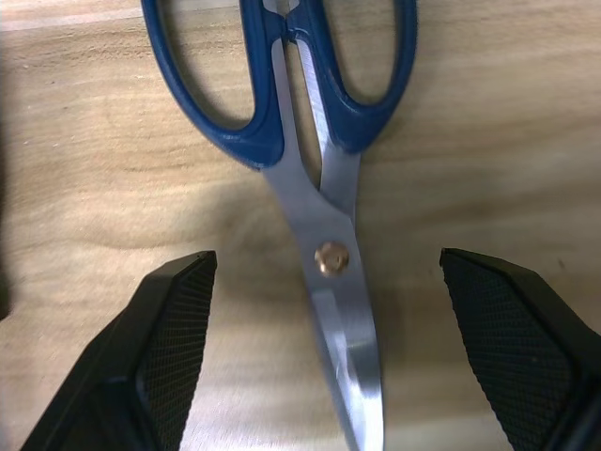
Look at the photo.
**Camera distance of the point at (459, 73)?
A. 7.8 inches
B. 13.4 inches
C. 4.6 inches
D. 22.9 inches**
C.

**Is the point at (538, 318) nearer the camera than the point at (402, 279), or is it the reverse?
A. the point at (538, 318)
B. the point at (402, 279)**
A.

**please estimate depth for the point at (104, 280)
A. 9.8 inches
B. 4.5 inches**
B.

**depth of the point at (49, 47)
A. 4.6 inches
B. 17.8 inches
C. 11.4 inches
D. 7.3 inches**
A.

